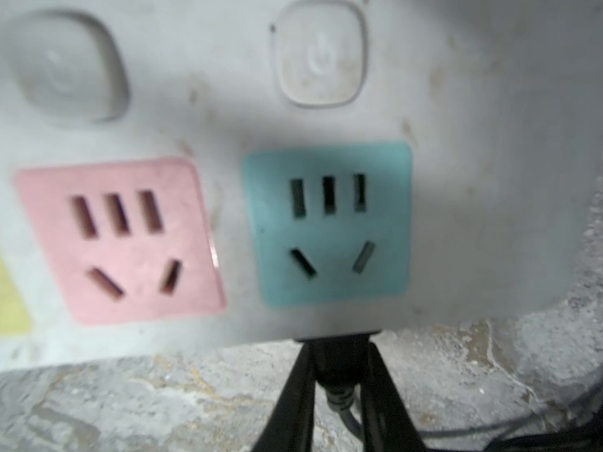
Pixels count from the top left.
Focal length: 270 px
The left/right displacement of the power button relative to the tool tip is 0.5 cm to the left.
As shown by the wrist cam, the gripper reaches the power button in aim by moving up.
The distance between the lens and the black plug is 7.8 cm.
